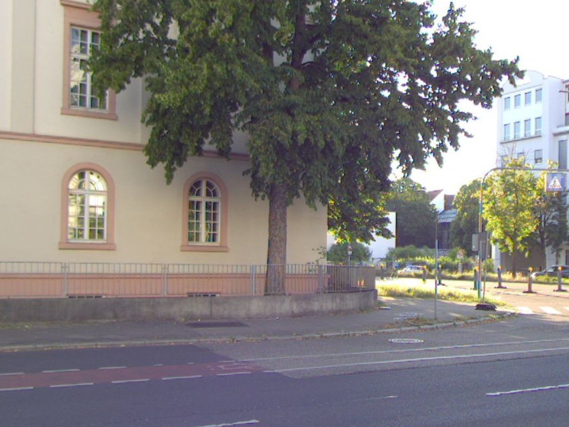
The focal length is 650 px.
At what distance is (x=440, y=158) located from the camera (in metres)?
18.9

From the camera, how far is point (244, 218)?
71.8ft

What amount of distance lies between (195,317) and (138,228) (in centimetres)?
530

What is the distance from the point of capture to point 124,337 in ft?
43.2

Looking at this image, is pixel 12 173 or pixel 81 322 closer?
pixel 81 322

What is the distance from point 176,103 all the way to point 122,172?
4.99 meters

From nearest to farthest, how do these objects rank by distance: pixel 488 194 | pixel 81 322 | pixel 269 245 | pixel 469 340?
1. pixel 469 340
2. pixel 81 322
3. pixel 269 245
4. pixel 488 194

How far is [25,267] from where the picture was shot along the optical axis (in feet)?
62.9

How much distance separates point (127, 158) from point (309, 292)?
6.90 m

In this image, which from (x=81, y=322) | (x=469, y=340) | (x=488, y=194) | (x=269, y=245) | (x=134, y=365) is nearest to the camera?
(x=134, y=365)

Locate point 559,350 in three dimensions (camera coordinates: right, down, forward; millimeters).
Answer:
(4856, 2327, 10943)

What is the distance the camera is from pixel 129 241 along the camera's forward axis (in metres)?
20.4

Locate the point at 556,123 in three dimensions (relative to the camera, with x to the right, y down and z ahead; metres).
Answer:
(30.30, -9.71, 70.13)

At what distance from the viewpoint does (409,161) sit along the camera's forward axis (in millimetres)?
17951

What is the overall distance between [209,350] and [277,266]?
7788 mm

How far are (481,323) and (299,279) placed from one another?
285 inches

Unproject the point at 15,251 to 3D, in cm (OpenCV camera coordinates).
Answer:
(-750, 105, 1913)

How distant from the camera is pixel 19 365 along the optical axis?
9.80 metres

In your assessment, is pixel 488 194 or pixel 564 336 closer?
pixel 564 336

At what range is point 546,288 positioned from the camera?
36201 mm

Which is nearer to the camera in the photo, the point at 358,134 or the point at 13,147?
the point at 358,134

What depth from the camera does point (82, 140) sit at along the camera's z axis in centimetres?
2000

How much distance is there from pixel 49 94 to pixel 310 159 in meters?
8.27
